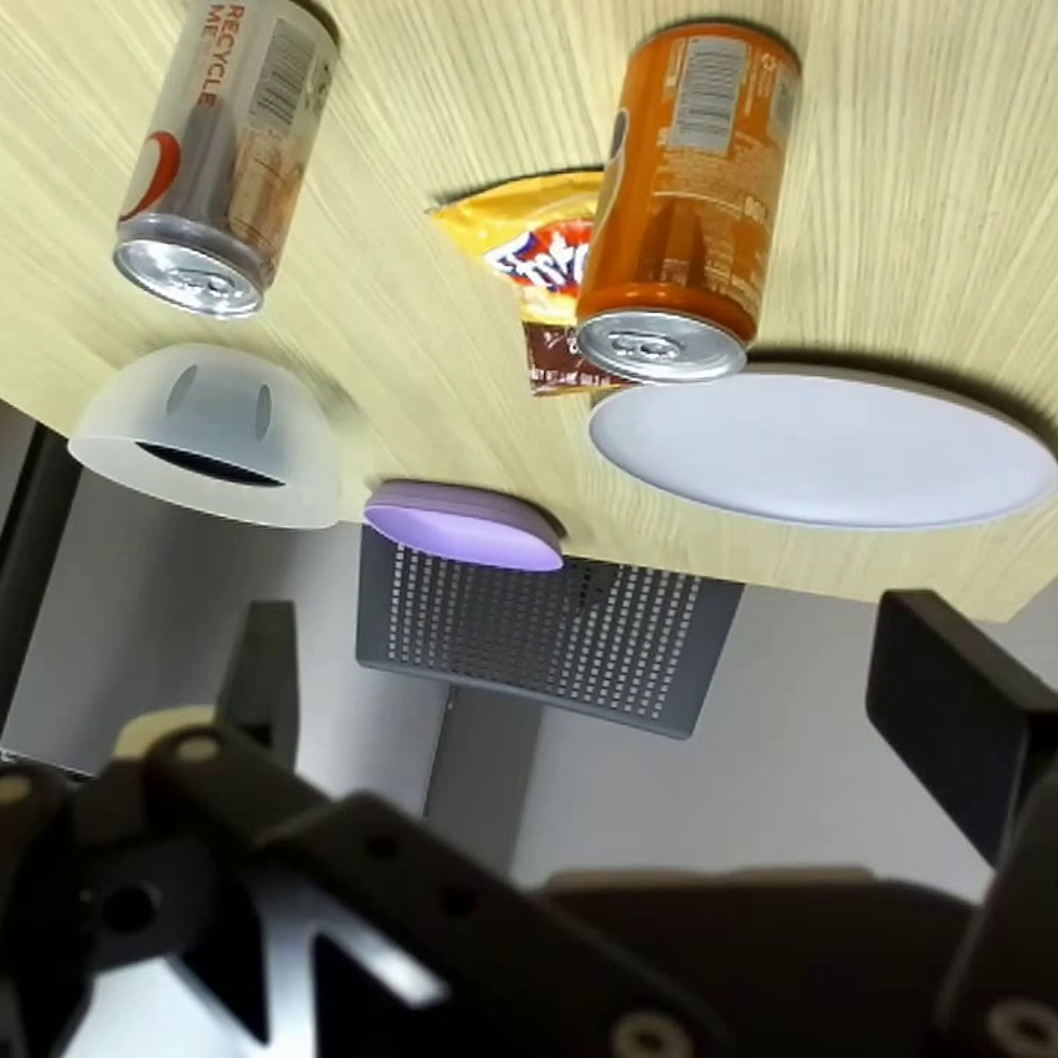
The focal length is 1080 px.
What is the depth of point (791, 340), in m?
0.498
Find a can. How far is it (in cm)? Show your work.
Position in the image: (227, 149)
Endpoints: (150, 129), (303, 174)
Span in pixels = sqrt((303 - 150)**2 + (174 - 129)**2) = 159 px
Real span ~ 5.1 cm
Depth = focal length * real span / span in pixels = 1080 * 5.1 / 159 = 34.6 cm
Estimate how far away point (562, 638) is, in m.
1.319
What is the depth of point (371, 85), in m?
0.389
